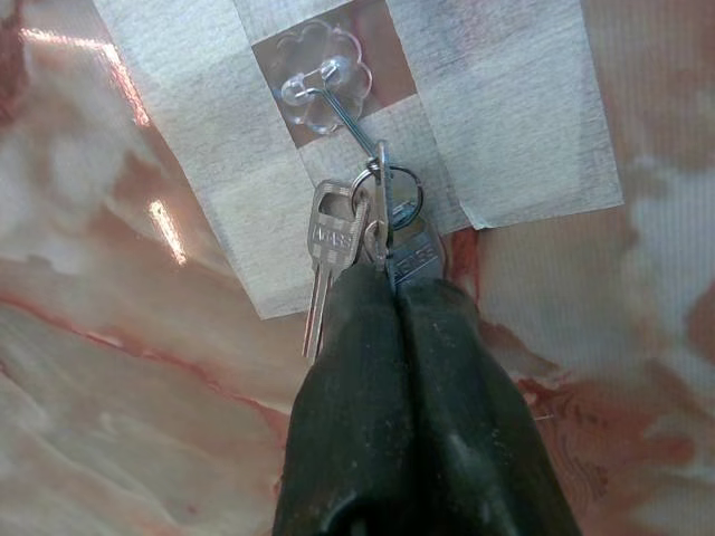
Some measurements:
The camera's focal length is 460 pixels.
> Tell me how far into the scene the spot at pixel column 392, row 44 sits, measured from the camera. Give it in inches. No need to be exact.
4
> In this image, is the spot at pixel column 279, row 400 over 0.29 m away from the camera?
No
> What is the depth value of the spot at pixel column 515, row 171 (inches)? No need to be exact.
4
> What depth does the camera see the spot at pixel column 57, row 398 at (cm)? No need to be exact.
18
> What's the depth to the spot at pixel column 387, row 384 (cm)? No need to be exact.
6
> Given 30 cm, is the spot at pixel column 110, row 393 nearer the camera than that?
Yes
